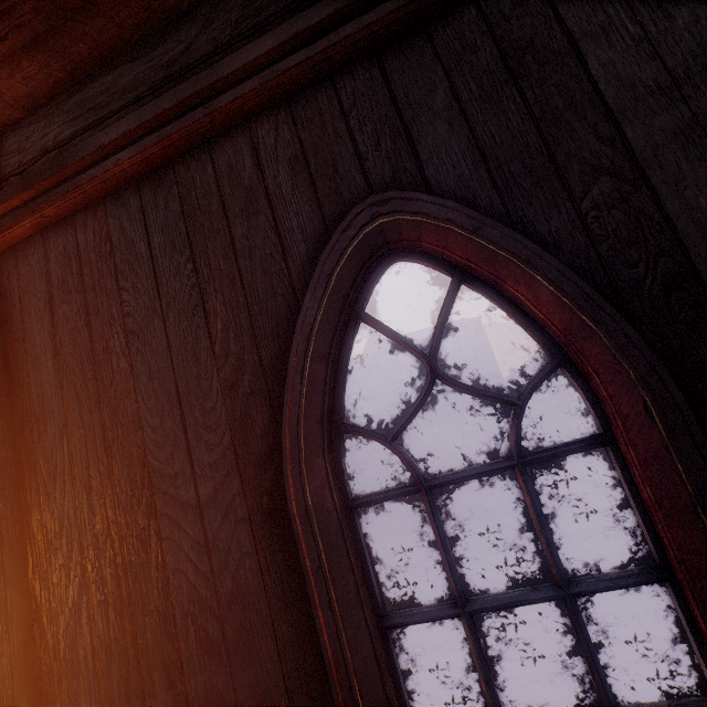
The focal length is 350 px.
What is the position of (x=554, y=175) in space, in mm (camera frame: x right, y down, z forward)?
(666, -592, 1174)

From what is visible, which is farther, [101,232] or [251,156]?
[101,232]

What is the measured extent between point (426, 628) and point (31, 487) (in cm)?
606

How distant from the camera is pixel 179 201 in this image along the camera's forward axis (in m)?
1.58

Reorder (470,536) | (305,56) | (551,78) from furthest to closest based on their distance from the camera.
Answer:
(470,536)
(305,56)
(551,78)

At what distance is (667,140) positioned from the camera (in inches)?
43.2

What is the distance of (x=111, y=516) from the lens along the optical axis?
1.46 meters

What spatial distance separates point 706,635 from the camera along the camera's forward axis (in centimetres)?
90

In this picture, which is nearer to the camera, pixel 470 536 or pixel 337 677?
pixel 337 677

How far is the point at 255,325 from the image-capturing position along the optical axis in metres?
1.40

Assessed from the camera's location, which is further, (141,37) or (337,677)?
(141,37)

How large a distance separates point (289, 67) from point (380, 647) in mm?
2097

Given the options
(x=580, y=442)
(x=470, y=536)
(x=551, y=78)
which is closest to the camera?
(x=580, y=442)

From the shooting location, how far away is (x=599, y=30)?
3.92ft

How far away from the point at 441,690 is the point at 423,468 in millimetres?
12225

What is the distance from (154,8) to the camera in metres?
1.56

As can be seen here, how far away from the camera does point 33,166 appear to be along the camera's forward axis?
5.73 ft

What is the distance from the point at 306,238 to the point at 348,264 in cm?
26

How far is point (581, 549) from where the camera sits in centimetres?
648

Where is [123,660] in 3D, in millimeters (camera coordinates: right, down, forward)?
(-888, 1182, 1363)

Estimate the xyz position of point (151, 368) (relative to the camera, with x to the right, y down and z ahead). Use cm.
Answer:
(-86, 6, 150)

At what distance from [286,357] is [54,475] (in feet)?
3.98

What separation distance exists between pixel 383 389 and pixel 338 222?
2099cm
